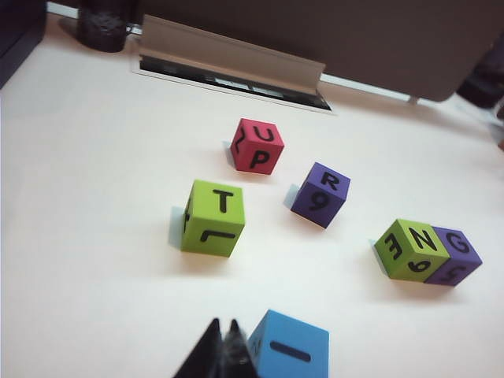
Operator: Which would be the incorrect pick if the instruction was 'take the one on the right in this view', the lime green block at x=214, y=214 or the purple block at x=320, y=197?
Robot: The lime green block.
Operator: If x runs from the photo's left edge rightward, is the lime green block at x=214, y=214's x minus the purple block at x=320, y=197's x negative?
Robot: Yes.
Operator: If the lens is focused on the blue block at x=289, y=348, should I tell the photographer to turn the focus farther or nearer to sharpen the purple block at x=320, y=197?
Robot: Farther.
